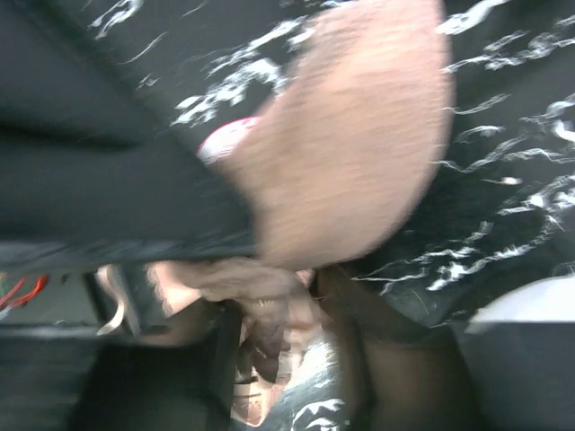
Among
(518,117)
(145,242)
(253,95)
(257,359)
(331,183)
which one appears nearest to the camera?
(145,242)

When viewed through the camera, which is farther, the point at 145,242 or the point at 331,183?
the point at 331,183

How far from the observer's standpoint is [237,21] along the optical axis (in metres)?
0.291

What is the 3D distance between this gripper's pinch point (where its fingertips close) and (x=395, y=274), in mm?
119

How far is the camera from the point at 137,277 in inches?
11.02

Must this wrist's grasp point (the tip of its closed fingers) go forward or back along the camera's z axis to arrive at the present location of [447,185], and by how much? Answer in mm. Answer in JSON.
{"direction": "forward", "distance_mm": 94}

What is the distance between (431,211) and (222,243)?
199 millimetres

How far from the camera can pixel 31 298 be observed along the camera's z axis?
0.284m

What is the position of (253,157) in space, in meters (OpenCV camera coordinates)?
(-0.009, -0.015, 0.085)

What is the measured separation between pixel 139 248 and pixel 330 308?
5.5 centimetres

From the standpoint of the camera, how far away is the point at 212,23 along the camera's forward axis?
295 mm

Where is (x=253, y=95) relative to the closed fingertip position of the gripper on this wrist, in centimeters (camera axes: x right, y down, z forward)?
(-2.8, -11.8, 13.0)

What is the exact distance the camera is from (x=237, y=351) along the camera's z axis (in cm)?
8.8

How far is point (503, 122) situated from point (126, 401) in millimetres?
276

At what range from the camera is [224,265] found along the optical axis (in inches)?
3.47

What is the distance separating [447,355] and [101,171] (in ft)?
0.203

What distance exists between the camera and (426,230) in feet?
0.792

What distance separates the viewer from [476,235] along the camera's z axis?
0.235 m

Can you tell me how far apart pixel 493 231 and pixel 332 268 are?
0.533 ft

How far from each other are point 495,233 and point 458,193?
0.036 meters

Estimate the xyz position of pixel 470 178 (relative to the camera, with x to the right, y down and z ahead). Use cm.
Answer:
(12.3, -2.8, 24.1)

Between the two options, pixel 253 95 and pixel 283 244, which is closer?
pixel 283 244

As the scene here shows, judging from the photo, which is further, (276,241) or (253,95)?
(253,95)

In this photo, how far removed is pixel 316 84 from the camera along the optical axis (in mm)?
79

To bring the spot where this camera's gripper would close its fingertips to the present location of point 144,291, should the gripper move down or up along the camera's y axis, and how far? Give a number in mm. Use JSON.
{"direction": "down", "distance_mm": 37}

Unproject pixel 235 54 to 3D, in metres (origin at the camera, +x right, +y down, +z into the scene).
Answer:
(-0.045, -0.135, 0.287)

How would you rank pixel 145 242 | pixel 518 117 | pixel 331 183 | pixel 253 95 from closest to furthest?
pixel 145 242
pixel 331 183
pixel 518 117
pixel 253 95
